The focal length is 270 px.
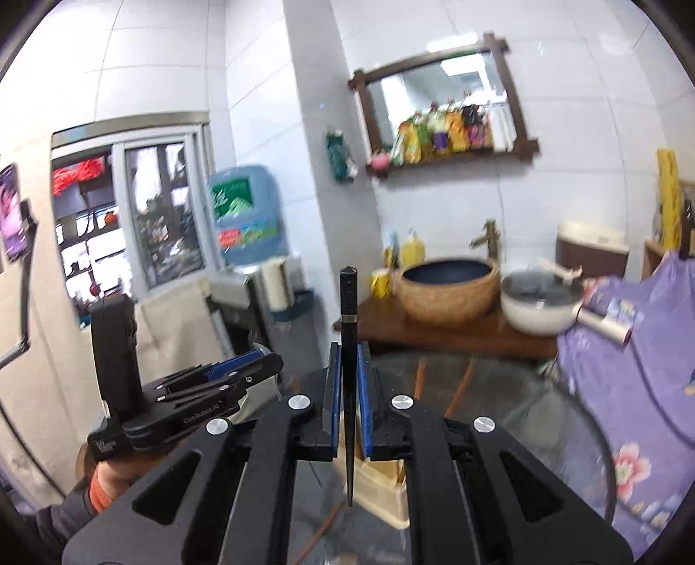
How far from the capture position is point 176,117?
2.909ft

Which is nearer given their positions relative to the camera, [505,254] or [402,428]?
[402,428]

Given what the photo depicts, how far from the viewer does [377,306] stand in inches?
44.01

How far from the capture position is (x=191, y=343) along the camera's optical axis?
1041mm

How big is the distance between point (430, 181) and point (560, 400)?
98.6cm

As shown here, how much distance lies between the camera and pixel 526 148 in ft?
2.46

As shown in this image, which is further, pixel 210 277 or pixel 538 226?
pixel 210 277

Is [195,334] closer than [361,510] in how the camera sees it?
No

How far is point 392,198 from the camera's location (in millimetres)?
1219

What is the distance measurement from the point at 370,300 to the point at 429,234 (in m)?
0.41

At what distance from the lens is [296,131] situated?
90.6cm

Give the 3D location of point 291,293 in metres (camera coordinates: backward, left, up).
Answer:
(-0.960, 0.202, -0.046)

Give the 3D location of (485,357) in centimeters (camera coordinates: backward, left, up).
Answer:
(-62.9, -37.0, -20.6)

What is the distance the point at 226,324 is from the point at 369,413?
3.958 feet

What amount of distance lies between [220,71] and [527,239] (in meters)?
1.74

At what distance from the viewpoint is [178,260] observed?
1062 millimetres

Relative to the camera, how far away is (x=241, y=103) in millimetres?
1034
